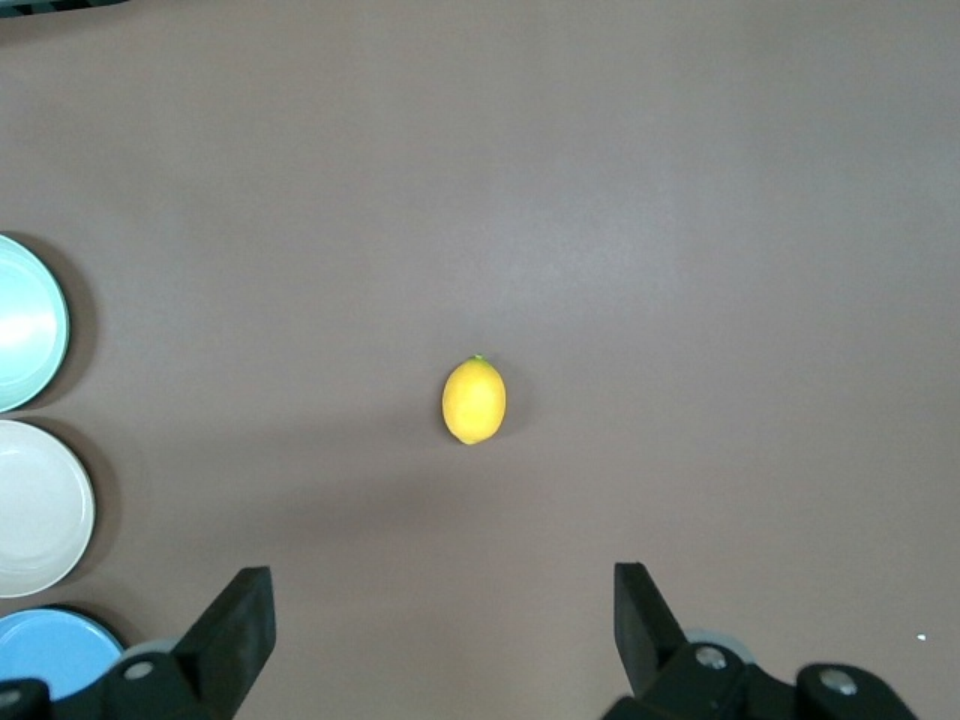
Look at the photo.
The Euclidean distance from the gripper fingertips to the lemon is 41.8 cm.
